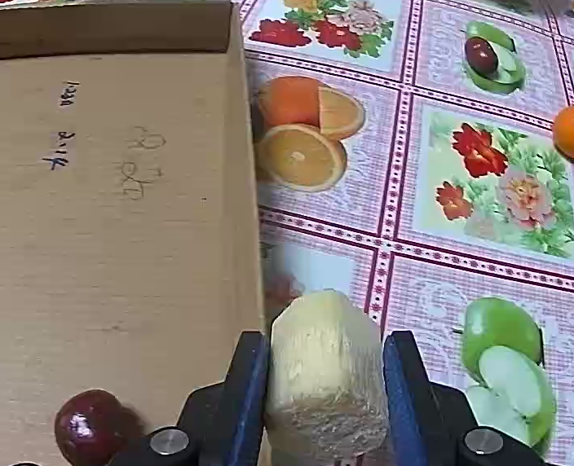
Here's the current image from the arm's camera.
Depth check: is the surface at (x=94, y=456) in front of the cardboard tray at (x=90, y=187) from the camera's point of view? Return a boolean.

True

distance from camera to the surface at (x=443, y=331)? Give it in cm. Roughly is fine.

Looks like 21 cm.

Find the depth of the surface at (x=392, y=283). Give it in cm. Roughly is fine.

It's about 22 cm away.

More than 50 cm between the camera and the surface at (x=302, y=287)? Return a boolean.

False

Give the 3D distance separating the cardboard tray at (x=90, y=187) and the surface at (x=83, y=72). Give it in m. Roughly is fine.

I get 0.10 m.

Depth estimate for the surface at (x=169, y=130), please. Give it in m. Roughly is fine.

0.26 m.

